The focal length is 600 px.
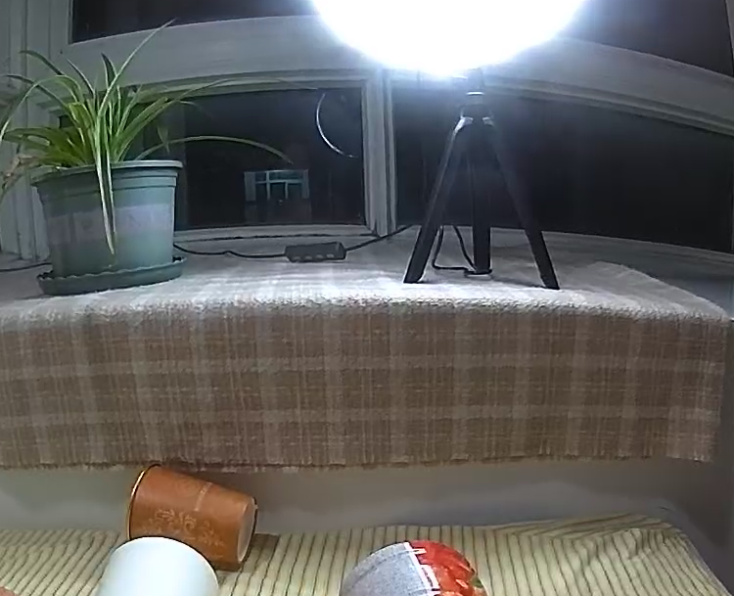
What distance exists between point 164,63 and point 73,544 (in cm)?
98.7

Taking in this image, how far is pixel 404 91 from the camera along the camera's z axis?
1.176 m

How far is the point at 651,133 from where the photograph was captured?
125.8cm

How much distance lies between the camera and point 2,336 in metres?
0.426

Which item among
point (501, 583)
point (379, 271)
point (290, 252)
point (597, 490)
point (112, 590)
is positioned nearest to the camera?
point (112, 590)

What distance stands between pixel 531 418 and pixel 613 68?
3.446ft

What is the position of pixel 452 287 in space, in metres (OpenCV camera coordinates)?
(0.069, -0.010, 0.486)

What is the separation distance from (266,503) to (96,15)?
113.3 cm

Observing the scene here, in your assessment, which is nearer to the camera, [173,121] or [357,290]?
[357,290]

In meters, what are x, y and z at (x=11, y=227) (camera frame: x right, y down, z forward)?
(-0.710, -0.180, 1.081)

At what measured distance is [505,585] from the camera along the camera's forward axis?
1.268ft

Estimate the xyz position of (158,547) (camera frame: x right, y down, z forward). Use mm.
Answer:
(-122, 143, 315)

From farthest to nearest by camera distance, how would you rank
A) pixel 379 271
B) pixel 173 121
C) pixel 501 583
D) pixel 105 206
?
1. pixel 173 121
2. pixel 379 271
3. pixel 105 206
4. pixel 501 583

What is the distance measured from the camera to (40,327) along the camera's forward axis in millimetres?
428

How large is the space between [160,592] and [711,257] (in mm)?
1408

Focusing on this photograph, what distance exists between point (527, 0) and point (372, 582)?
49.7cm

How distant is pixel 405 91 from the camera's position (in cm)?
117.7

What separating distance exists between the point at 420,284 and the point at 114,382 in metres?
0.257

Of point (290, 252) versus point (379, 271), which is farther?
point (290, 252)

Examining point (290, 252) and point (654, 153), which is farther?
point (654, 153)

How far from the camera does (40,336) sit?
0.429 metres

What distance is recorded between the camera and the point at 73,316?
1.414 ft

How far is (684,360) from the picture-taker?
0.463 m
